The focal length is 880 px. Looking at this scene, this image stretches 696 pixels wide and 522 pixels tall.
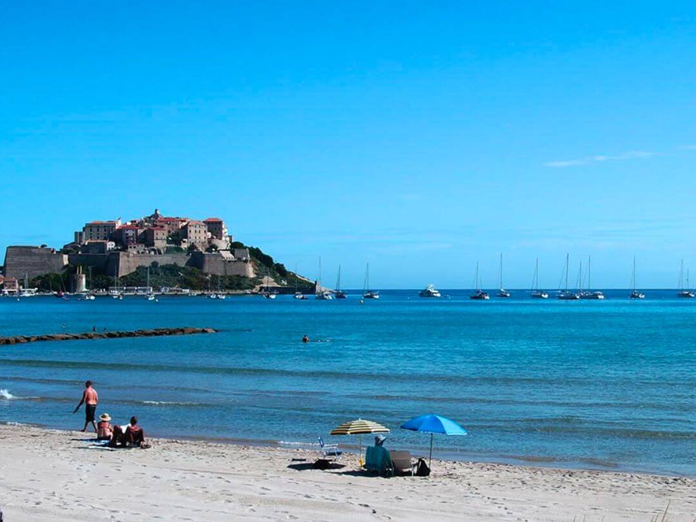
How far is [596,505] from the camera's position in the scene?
12.8 metres

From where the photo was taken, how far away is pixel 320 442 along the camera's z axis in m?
17.3

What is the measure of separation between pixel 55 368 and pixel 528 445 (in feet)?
87.6

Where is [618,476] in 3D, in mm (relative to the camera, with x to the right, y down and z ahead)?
(4871, 3903, 15975)

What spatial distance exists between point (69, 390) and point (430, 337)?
3580 centimetres

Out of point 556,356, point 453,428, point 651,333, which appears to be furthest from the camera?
point 651,333

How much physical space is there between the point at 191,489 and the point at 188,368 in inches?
1053

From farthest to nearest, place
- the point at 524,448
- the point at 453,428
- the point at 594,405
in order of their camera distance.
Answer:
1. the point at 594,405
2. the point at 524,448
3. the point at 453,428

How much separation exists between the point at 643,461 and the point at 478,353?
2955 cm

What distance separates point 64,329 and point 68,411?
51950 mm

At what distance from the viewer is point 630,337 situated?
6252 centimetres

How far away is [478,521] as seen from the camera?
11389 mm

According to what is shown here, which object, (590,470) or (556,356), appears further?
(556,356)

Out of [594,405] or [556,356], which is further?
[556,356]

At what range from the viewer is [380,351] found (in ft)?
162

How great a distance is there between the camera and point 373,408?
84.2ft

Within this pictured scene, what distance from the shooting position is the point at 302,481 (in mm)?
14151

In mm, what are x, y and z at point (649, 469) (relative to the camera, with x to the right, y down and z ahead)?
(5792, 4028, 17081)

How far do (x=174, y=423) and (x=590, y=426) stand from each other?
1063 cm

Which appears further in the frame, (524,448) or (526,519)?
(524,448)

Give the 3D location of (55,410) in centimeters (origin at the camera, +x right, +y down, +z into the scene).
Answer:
(-858, 438, 2524)

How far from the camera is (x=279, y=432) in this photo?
21.1 m

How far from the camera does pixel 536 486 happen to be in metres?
14.4
